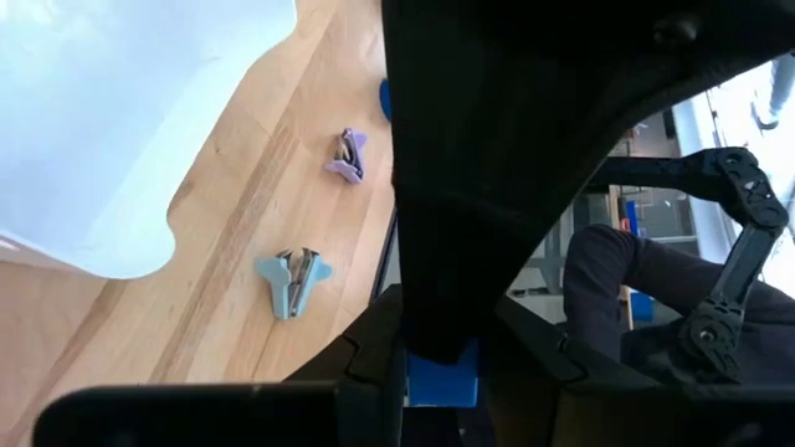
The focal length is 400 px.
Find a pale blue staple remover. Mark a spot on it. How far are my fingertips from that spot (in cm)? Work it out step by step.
Where the fingertips would meet: at (438, 298), depth ≈ 11.0 cm
Pale blue staple remover: at (291, 278), depth ≈ 30.2 cm
Ahead = object depth - fingertip depth = 30.2 - 11.0 = 19.2 cm
Right of the fingertips ≈ -9.2 cm
Down from the fingertips ≈ 1.9 cm
Total distance = √(ahead² + right² + down²) = √(19.2² + (-9.2)² + 1.9²) = 21.4 cm
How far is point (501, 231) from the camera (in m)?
0.07
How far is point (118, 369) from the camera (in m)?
0.21
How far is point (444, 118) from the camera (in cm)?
6.0
